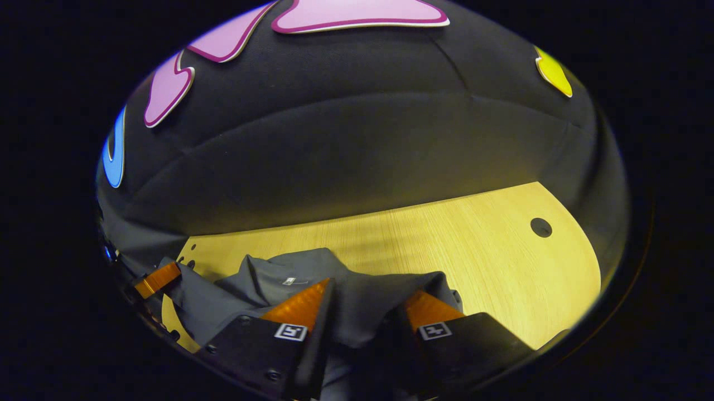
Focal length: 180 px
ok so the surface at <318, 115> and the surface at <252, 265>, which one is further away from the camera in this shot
Looks like the surface at <252, 265>.
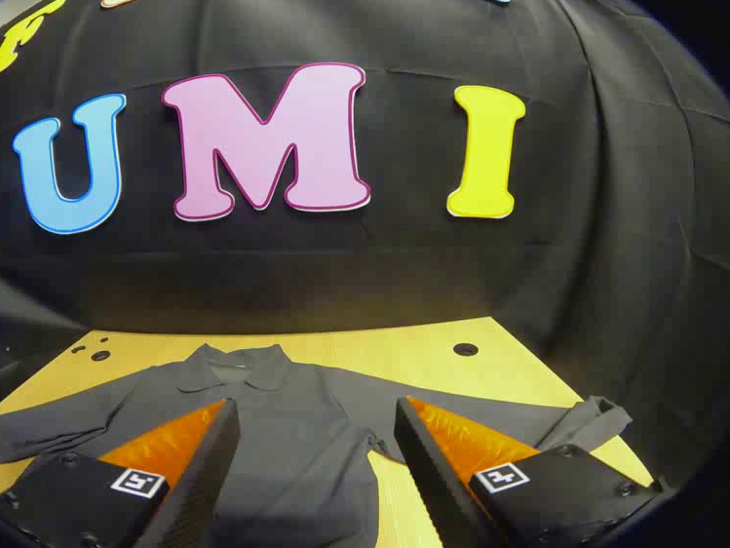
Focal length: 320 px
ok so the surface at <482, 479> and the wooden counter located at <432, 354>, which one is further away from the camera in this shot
Looks like the wooden counter located at <432, 354>.
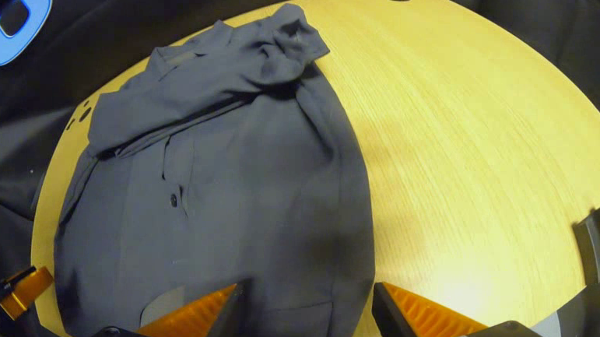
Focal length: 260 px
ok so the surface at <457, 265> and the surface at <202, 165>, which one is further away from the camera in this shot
Looks like the surface at <202, 165>.
